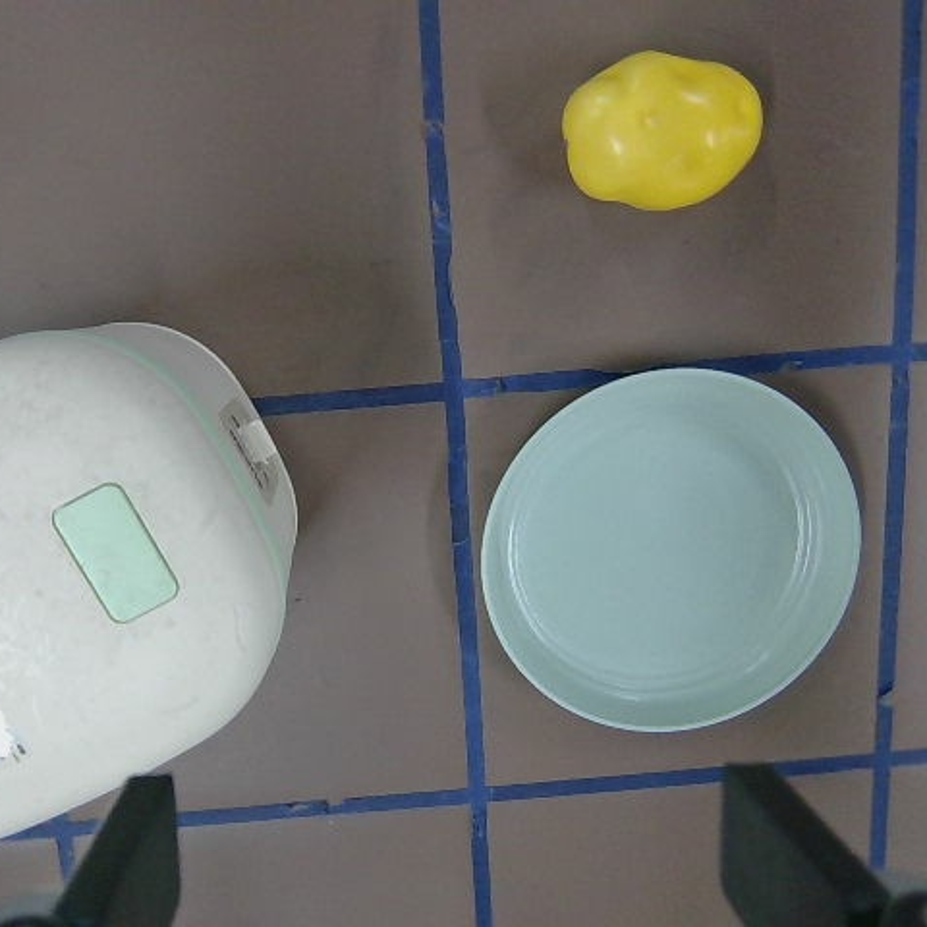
[request] Which way should the gripper drift, left or right, to bump into the green plate located at (x=674, y=532)?
[reply] right
[request] Relative to the green plate located at (x=674, y=532), is steering to the right a move away from or toward it?
[reply] toward
[request] If the green button located at (x=99, y=526) were pushed sideways toward the image's middle, would it go right or left?
[reply] right
